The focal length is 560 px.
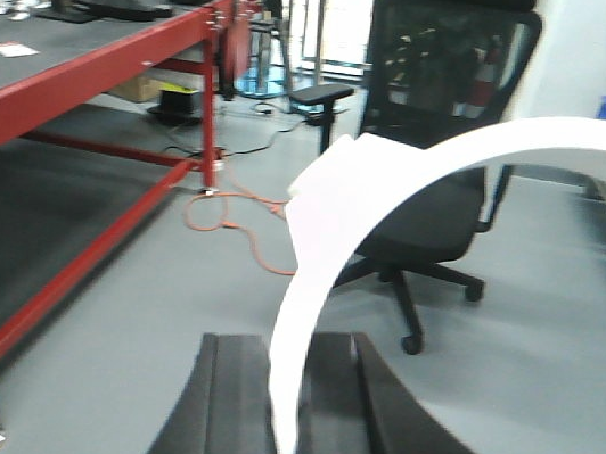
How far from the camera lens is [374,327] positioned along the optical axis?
1.778 metres

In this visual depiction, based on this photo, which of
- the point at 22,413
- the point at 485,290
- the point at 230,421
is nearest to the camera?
the point at 230,421

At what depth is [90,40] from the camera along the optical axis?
1.507 meters

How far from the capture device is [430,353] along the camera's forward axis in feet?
5.576

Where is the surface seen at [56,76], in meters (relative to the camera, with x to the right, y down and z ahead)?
(-0.555, -0.339, 1.255)

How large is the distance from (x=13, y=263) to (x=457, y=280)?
149.2 cm

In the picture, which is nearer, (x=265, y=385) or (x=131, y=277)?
(x=265, y=385)

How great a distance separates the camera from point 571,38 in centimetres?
237.7

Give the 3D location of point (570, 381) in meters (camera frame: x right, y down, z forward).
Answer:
(0.751, 0.437, 1.633)

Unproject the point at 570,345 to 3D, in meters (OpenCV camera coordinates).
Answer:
(0.811, 0.361, 1.761)

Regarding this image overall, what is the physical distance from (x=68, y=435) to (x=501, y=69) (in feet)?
5.092

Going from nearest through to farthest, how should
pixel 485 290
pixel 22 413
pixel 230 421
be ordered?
pixel 230 421 < pixel 22 413 < pixel 485 290

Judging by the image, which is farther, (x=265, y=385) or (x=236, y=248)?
(x=236, y=248)

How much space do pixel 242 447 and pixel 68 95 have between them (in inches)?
54.42

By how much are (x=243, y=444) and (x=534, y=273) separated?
2.161 m

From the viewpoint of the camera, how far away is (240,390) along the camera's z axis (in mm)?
91

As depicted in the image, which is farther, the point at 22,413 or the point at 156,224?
the point at 156,224

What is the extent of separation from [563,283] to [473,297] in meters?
0.369

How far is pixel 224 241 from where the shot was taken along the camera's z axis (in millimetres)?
2120

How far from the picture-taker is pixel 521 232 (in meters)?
2.304

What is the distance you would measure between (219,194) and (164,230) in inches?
14.32

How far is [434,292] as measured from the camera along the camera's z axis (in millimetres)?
1949

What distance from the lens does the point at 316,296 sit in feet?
0.337
